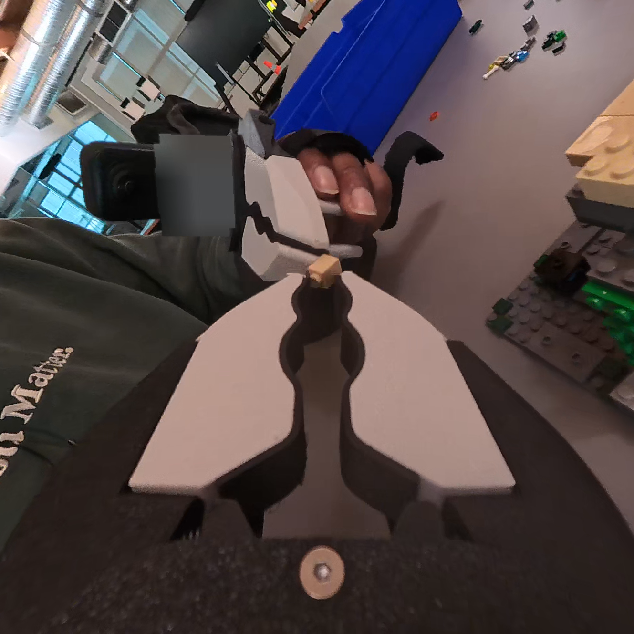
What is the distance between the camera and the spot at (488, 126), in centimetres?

About 33.0 centimetres.

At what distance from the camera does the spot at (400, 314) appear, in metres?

It's roughly 0.105 metres from the lens.

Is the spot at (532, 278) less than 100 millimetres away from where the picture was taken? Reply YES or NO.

NO

